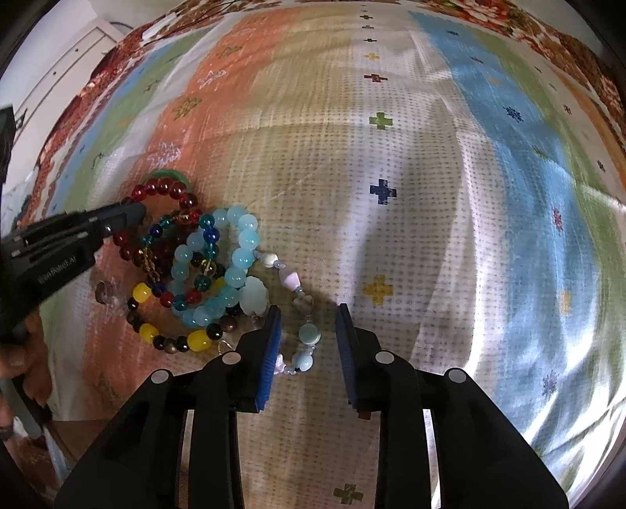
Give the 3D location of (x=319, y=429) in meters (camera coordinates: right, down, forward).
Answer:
(0.004, 0.087, 0.099)

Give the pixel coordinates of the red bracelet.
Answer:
[164, 188]

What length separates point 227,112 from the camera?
0.586 feet

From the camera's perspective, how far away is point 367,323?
0.113m

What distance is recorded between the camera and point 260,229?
137 millimetres

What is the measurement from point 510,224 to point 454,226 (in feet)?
0.145

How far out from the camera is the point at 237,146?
0.161 metres

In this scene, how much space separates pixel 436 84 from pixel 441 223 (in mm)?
150

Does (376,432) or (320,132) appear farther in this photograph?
(320,132)

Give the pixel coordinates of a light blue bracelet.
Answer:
(243, 251)

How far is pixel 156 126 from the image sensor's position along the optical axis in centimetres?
19.9

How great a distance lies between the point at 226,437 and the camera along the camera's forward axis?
0.043 metres

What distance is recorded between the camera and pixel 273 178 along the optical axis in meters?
0.146

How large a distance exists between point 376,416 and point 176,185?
0.184m

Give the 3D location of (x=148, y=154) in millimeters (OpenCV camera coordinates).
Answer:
(-163, -102, 184)

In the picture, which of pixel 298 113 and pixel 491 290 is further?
pixel 298 113

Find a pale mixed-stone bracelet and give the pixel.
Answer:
[307,333]

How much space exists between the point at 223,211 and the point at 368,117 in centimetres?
12.0

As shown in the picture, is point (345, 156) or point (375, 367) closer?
point (375, 367)

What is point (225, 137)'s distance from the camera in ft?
0.550
